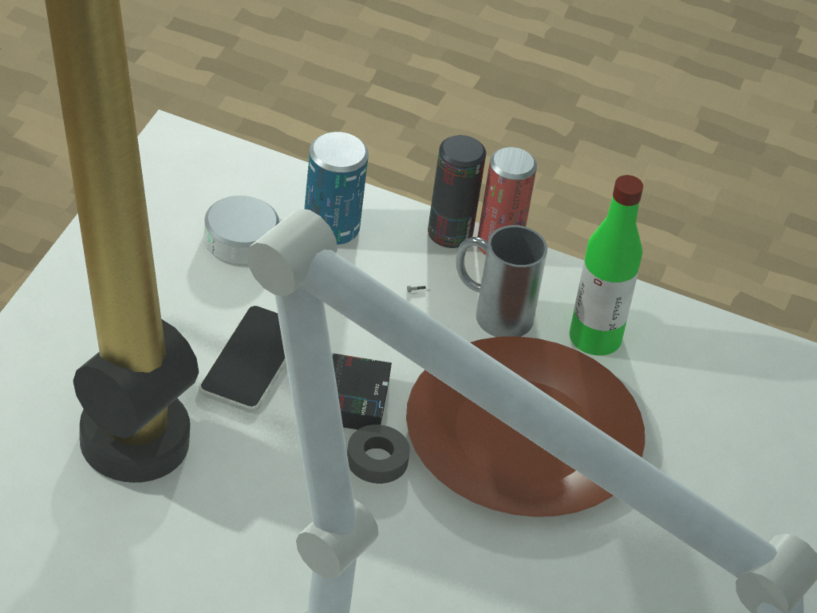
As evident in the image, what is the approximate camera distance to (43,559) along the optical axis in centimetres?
240.1

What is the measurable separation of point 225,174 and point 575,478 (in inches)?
23.22

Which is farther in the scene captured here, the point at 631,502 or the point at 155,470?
the point at 155,470

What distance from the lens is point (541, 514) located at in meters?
2.484

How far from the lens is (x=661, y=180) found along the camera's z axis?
167.30 inches

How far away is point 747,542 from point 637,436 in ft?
1.719

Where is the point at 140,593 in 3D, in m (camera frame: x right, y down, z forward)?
(-0.265, 0.284, 2.383)

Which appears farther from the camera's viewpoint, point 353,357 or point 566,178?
point 566,178

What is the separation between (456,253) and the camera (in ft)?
8.770

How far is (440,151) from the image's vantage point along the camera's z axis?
8.830 feet

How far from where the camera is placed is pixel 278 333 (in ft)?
8.660

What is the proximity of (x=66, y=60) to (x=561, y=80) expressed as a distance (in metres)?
2.335

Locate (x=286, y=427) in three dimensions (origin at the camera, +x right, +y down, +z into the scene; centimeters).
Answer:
(-12.9, 12.8, 255.5)

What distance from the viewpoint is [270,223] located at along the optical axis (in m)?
2.721

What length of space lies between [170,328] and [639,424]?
1.712ft

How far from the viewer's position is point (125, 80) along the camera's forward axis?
86.62 inches

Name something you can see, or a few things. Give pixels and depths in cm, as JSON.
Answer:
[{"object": "phone", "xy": [247, 361], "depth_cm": 260.5}, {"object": "box", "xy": [361, 389], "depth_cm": 256.8}]
